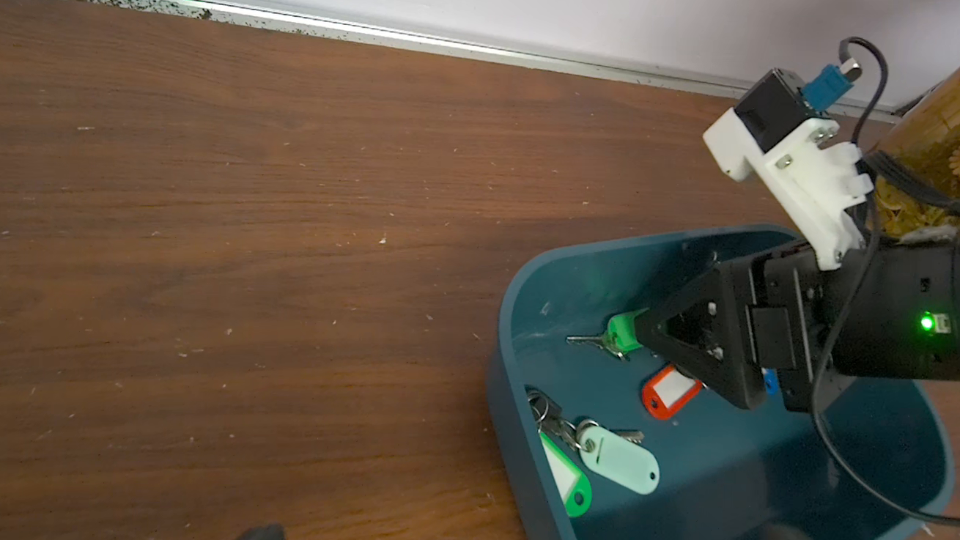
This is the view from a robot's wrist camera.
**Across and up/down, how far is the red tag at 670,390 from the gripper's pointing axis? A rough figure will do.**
9 cm right and 11 cm down.

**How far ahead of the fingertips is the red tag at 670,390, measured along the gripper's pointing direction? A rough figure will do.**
17 cm.

